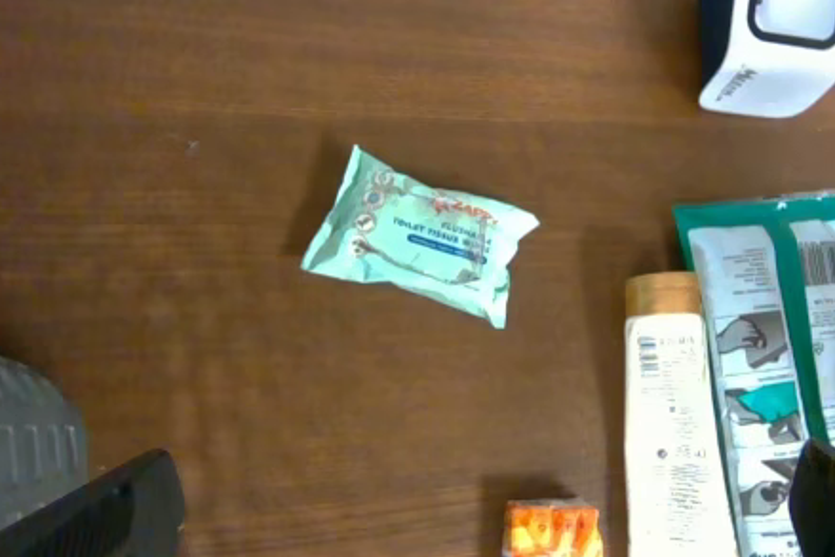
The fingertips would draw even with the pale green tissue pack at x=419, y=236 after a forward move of 26.6 centimeters.
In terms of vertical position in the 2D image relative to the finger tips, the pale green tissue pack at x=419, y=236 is further up.
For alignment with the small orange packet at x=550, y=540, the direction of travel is right.
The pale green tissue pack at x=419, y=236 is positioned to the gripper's left.
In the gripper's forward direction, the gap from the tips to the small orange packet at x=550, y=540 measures 18.0 centimeters.
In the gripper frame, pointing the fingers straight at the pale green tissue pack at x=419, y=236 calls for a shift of 4.3 centimeters to the left and 7.5 centimeters down.
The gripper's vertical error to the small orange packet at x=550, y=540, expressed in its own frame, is 23.1 centimeters down.
